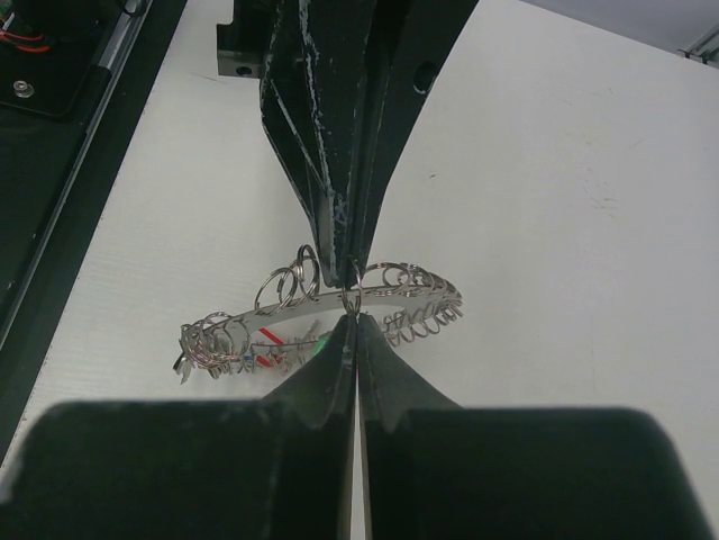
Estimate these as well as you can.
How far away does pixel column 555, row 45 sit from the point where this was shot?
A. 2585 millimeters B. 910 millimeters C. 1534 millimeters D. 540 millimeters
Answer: D. 540 millimeters
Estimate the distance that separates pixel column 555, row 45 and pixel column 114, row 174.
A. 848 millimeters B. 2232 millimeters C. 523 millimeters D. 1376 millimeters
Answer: C. 523 millimeters
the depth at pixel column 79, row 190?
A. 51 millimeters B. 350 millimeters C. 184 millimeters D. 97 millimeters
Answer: B. 350 millimeters
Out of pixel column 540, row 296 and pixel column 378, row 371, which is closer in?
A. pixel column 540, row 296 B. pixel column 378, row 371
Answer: B. pixel column 378, row 371
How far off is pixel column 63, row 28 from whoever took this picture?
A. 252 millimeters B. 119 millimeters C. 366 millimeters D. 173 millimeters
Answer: C. 366 millimeters
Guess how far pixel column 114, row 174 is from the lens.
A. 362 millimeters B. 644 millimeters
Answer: A. 362 millimeters
